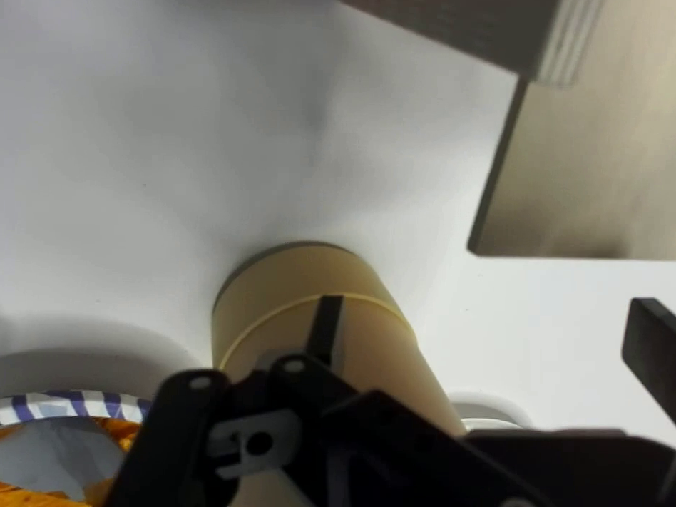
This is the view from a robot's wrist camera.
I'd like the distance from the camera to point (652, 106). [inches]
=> 4.6 inches.
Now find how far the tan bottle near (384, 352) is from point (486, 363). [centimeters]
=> 17.3 centimeters.
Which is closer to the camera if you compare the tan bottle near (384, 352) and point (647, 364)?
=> Point (647, 364).
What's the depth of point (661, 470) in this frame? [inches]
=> 3.2 inches.
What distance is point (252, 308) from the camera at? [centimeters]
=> 22.8 centimeters.
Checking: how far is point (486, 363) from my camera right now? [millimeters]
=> 346 millimeters.
